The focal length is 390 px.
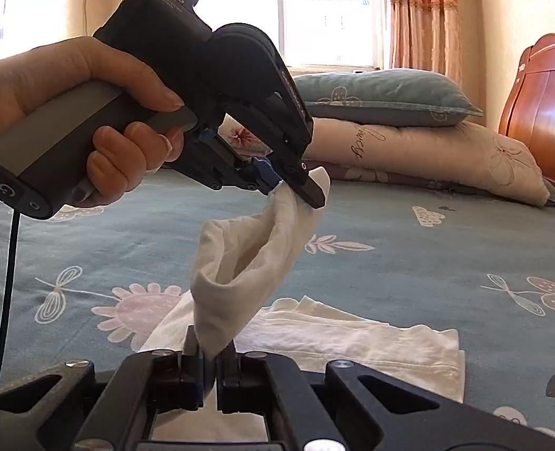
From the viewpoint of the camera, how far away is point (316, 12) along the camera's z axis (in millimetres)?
2506

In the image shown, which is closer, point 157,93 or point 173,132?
point 157,93

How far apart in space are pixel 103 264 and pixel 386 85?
950 millimetres

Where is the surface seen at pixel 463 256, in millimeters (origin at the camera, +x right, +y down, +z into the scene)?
(308, 46, 594)

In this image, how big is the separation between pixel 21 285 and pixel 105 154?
1.281 ft

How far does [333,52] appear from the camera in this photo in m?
2.579

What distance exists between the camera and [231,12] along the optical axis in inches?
102.79

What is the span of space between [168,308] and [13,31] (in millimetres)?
2281

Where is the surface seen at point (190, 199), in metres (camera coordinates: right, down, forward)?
(-0.189, -0.057, 0.841)

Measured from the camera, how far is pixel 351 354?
12.69 inches

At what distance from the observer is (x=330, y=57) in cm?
259.6

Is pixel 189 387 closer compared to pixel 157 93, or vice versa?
pixel 189 387

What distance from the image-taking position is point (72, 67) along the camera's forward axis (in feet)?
0.511

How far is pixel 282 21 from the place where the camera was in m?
2.552

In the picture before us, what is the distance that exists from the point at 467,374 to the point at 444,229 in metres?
0.436

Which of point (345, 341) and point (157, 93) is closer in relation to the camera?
point (157, 93)

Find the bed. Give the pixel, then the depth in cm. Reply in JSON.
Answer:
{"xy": [487, 242], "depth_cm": 65.9}

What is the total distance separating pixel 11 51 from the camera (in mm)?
1741
